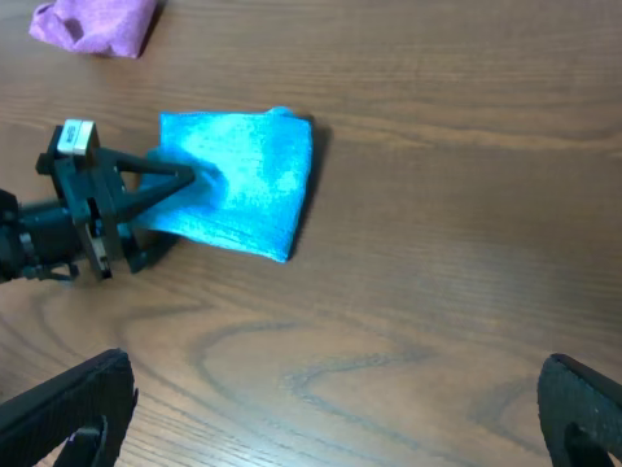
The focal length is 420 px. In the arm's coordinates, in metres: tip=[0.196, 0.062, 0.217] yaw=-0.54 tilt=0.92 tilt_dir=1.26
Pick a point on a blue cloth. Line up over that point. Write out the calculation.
Blue cloth: pixel (246, 149)
Going straight down, the gripper lands at: (424, 422)
Offset right in the picture: about -0.135 m
Offset up in the picture: about 0.227 m
Picture right, in the arm's axes = (cos(yaw), sin(yaw)) = (cos(-0.54), sin(-0.54)) = (0.858, -0.514)
Picture up, in the arm's axes = (-sin(yaw), cos(yaw)) = (0.514, 0.858)
Move = offset right * picture right + offset up * picture up = -0.135 * (0.858, -0.514) + 0.227 * (0.514, 0.858) = (0.001, 0.264) m
New position = tip + move = (0.196, 0.062) + (0.001, 0.264) = (0.197, 0.326) m
Distance to move = sqrt(0.001^2 + 0.264^2) = 0.264 m
Lined up before the move (within 0.02 m)? 0.264 >= 0.02, so no
